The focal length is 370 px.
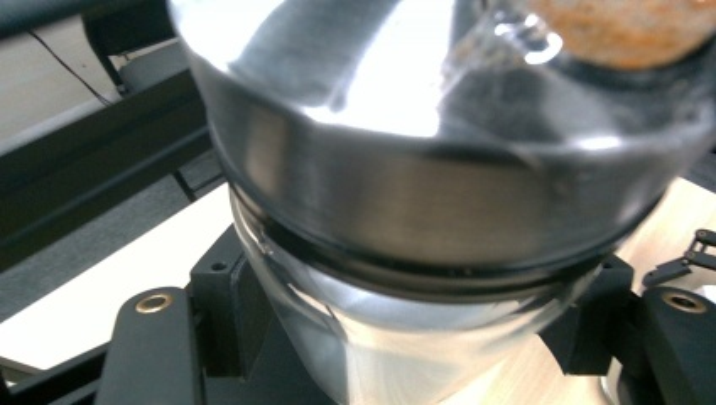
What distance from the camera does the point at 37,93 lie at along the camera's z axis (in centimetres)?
127.3

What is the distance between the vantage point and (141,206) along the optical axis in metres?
1.232

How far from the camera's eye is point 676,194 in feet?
1.443

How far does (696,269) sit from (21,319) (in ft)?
2.164

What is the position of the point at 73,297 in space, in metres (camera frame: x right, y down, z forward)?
(-0.290, 0.099, 0.371)

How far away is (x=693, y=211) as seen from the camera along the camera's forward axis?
1.391ft

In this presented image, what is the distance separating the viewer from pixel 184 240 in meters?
0.411

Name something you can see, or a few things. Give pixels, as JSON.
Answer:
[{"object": "metal lid", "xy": [406, 184]}]

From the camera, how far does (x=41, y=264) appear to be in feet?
3.609

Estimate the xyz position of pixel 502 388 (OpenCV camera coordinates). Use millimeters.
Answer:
(126, 161, 312)

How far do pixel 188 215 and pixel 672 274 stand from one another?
51.4 cm

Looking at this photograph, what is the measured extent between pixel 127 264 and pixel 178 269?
0.192ft

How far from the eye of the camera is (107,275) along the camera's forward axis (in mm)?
387

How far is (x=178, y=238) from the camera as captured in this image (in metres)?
0.414

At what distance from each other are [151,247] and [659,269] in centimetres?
52.8
